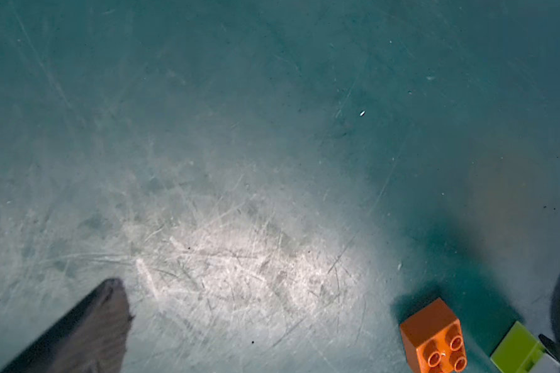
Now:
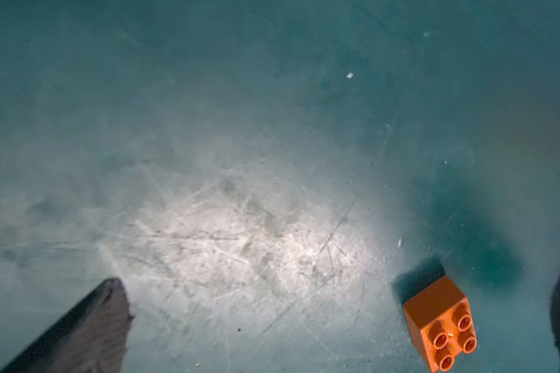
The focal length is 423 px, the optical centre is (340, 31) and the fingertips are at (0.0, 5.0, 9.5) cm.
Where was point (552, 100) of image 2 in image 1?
[539, 140]
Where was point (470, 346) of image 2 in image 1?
[461, 365]
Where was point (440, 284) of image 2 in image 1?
[435, 306]
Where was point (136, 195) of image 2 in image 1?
[172, 214]
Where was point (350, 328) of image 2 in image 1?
[352, 344]
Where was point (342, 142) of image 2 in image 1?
[353, 173]
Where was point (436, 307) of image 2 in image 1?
[431, 327]
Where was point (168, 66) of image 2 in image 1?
[209, 101]
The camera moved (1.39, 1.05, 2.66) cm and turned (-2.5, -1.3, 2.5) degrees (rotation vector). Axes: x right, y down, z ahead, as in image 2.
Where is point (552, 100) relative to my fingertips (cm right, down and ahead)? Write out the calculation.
In image 1: (539, 140)
Lens distortion: small, but non-square pixels can throw off triangulation
Estimated depth ≈ 25.6 cm
Right of the camera ≈ 12.9 cm
Down from the camera ≈ 3.9 cm
From the fingertips = (right, down, depth) - fingertips = (12.9, 3.9, 25.6) - (0.0, 5.0, 9.5) = (12.9, -1.1, 16.1) cm
If I closed now, would that point be between the fingertips? no
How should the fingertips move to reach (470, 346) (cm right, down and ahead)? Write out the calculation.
In image 1: (461, 365)
Lens distortion: small, but non-square pixels can throw off triangulation
Estimated depth ≈ 23.9 cm
Right of the camera ≈ 7.4 cm
Down from the camera ≈ 16.6 cm
From the fingertips = (right, down, depth) - fingertips = (7.4, 16.6, 23.9) - (0.0, 5.0, 9.5) = (7.4, 11.6, 14.4) cm
If I closed now, would that point be between the fingertips? no
